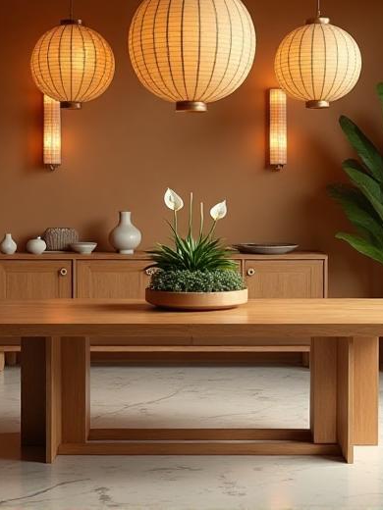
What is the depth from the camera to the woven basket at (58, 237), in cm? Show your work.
Opposite edges: (41, 237), (78, 237)
True size parallel to the image plane ≈ 26.7 cm
Size in pixels = 78 − 41 = 37 px
Focal length ≈ 900 px
Distance = focal length × true size ÷ size in pixels = 900 × 26.7 ÷ 37 = 649.5 cm
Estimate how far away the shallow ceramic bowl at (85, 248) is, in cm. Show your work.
Opposite edges: (70, 246), (96, 246)
True size parallel to the image plane ≈ 18.9 cm
Size in pixels = 96 − 70 = 26 px
Distance = focal length × true size ÷ size in pixels = 900 × 18.9 ÷ 26 = 654.2 cm
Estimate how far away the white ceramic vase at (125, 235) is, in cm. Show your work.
Opposite edges: (125, 211), (125, 254)
True size parallel to the image plane ≈ 30.7 cm
Size in pixels = 254 − 211 = 43 px
Distance = focal length × true size ÷ size in pixels = 900 × 30.7 ÷ 43 = 642.6 cm
